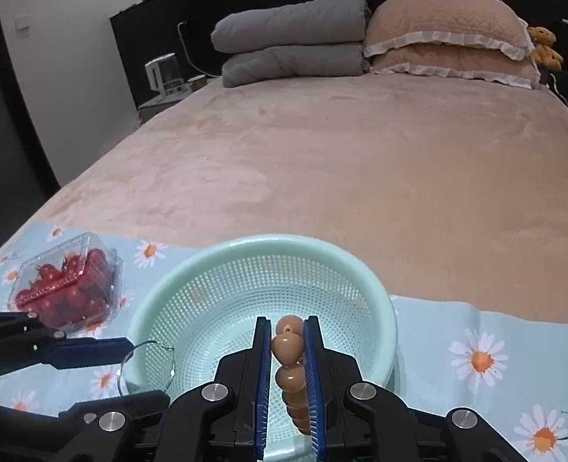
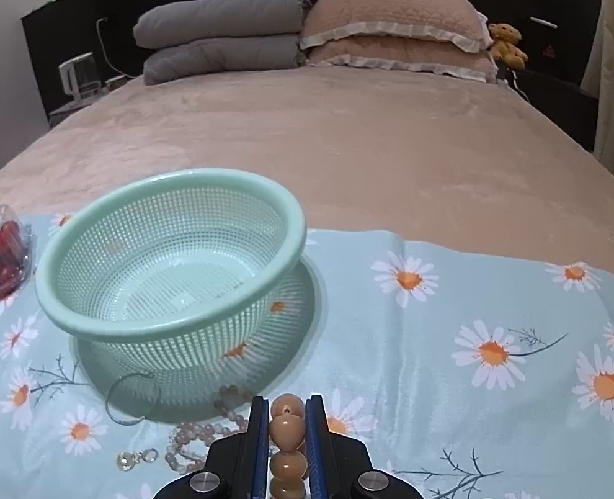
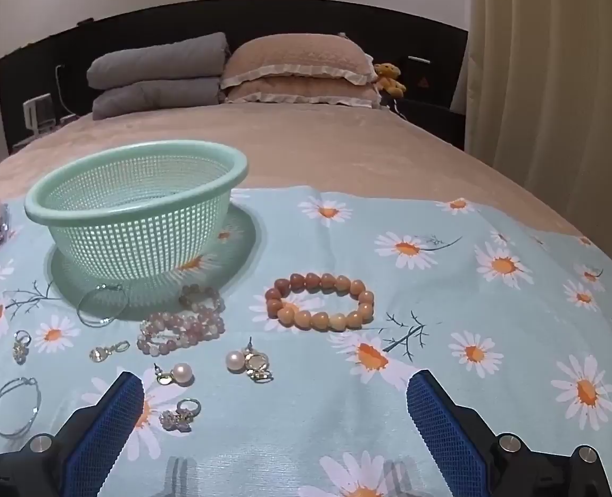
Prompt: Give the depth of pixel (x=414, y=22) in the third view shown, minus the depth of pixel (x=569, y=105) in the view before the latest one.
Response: 0.274 metres

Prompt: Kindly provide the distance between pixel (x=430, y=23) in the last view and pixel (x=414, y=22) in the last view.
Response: about 0.112 metres

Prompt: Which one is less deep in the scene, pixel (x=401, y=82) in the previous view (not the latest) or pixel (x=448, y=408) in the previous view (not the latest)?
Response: pixel (x=448, y=408) in the previous view (not the latest)

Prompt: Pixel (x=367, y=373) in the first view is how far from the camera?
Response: about 0.201 metres

